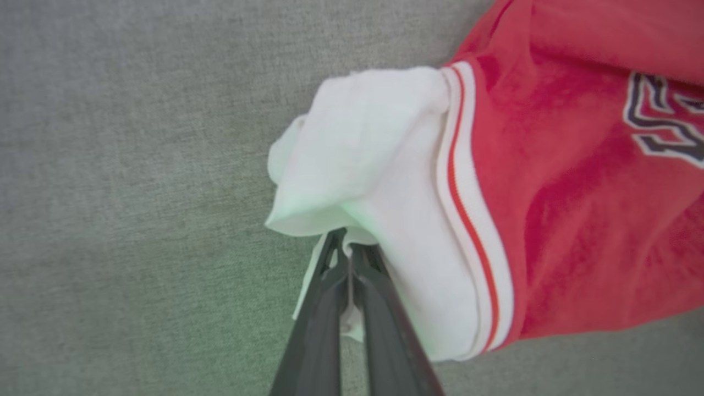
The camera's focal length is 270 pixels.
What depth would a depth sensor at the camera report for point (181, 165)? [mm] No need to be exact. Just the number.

117

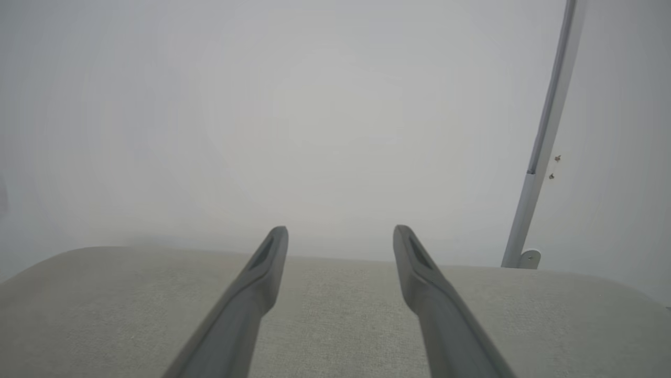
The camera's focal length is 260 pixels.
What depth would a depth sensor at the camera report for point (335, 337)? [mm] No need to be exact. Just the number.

291

